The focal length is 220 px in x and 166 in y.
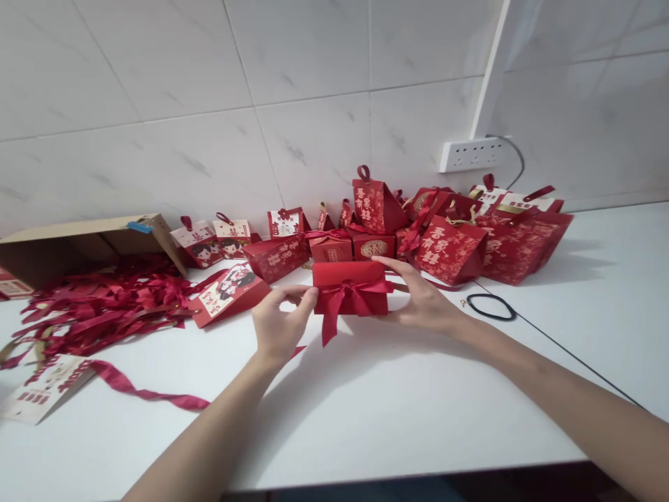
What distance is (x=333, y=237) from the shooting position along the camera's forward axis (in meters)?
0.491

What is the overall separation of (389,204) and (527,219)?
22.0 cm

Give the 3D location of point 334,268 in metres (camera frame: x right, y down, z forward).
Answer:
(-0.001, 0.030, 0.279)

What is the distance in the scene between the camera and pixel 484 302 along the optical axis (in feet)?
1.253

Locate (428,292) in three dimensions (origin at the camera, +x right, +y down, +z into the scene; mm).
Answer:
(107, 63, 261)

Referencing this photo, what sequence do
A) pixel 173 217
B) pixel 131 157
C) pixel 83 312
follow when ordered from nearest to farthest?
pixel 83 312 < pixel 131 157 < pixel 173 217

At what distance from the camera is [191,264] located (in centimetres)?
55.5

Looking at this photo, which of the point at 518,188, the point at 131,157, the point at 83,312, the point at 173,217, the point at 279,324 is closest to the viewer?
the point at 279,324

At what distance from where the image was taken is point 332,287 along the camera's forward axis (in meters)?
0.272

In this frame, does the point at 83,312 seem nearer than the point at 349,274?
No

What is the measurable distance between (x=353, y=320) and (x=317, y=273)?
150mm

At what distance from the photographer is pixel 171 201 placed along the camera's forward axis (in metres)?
0.540

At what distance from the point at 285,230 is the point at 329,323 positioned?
385 millimetres

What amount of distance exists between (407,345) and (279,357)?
18.2cm

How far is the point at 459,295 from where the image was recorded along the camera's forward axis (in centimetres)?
40.3

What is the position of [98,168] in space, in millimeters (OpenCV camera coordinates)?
(-548, -253, 464)

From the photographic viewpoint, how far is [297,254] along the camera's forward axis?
52.4 centimetres

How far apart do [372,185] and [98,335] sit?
62.6 cm

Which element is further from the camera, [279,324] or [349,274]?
[349,274]

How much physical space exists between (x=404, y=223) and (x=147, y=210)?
64.9cm

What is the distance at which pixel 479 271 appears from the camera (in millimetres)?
429

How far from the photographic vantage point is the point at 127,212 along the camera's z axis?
53.8 cm

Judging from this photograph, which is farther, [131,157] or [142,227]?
[131,157]
